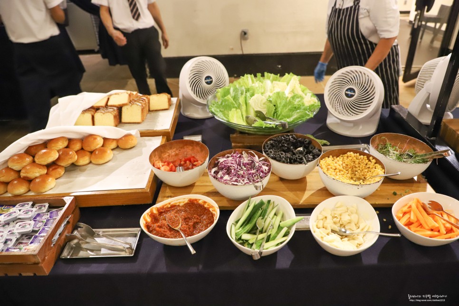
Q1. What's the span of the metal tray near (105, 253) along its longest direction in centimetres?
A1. Around 22.6 cm.

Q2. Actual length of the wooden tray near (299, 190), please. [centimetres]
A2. Around 84.9 cm.

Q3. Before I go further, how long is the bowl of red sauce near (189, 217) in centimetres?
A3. Around 22.1 cm.

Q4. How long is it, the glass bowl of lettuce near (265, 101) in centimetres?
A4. Around 42.6 cm.

